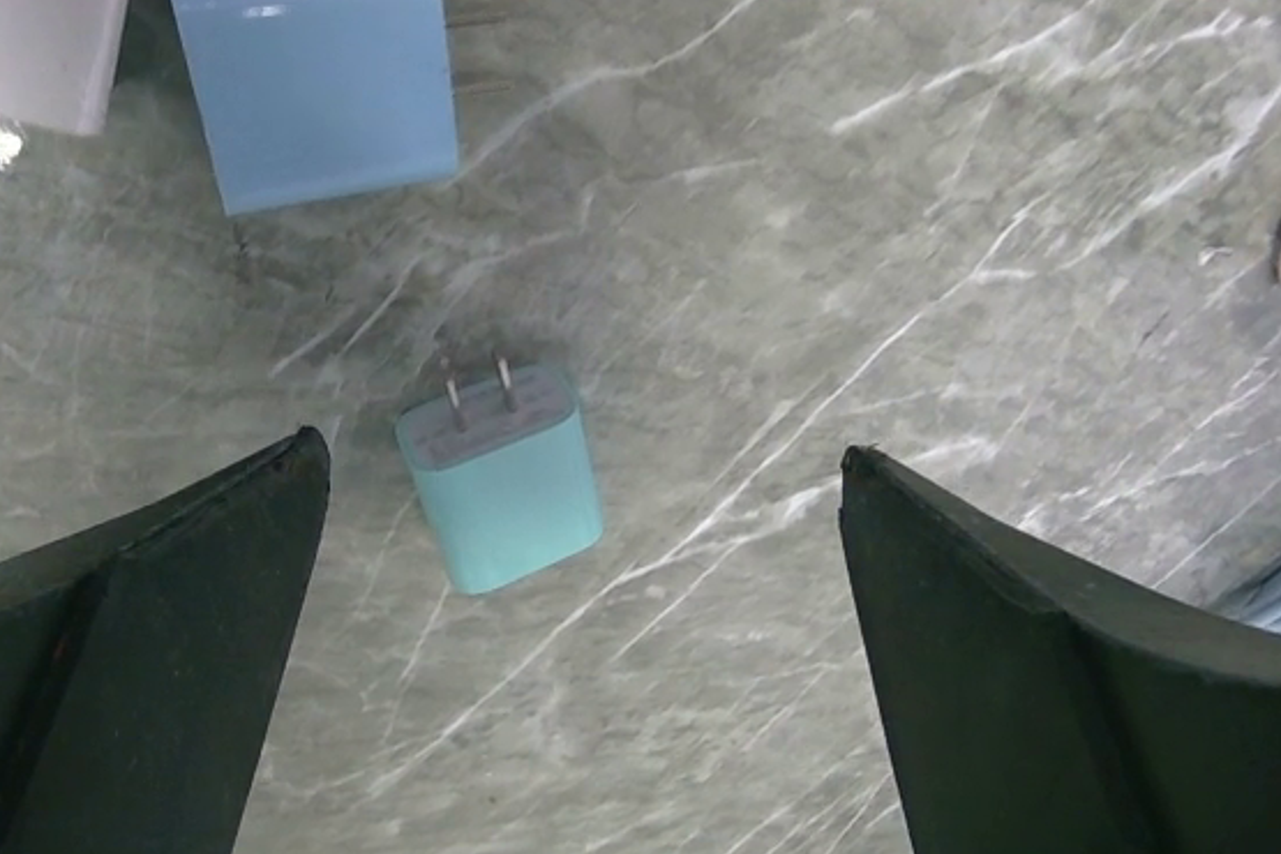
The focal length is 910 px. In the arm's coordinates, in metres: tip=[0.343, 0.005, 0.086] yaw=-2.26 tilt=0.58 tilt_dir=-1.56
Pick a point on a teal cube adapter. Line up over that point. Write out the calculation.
Teal cube adapter: at (495, 453)
Spot straight below the gripper: (447, 284)
Error right in the image ≈ 0.000 m
Error up in the image ≈ -0.031 m
Image right, in the arm's axes = (cos(yaw), sin(yaw)) = (cos(-2.26), sin(-2.26)) = (-0.636, -0.772)
Image up, in the arm's axes = (-sin(yaw), cos(yaw)) = (0.772, -0.636)
Move = error right * image right + error up * image up = 0.000 * (-0.636, -0.772) + (-0.031) * (0.772, -0.636) = (-0.024, 0.020) m
Target = tip + move = (0.343, 0.005) + (-0.024, 0.020) = (0.319, 0.025) m
Length of the move = sqrt((-0.024)^2 + 0.020^2) = 0.031 m
Lined up before the move (within 0.02 m)? 0.031 >= 0.02, so no
